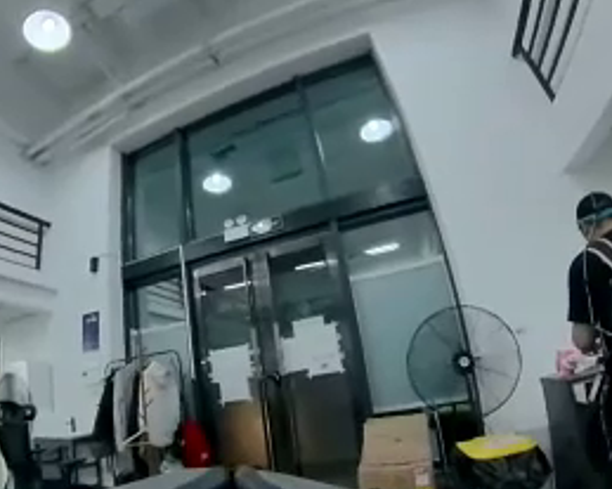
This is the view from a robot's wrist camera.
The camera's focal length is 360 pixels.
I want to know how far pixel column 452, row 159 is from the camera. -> 133.4 inches.
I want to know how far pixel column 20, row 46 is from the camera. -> 155.1 inches.
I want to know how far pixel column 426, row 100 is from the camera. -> 143.9 inches.
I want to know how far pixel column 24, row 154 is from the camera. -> 178.0 inches.
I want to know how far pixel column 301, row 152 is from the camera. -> 167.5 inches.
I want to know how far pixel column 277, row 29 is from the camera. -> 162.2 inches.
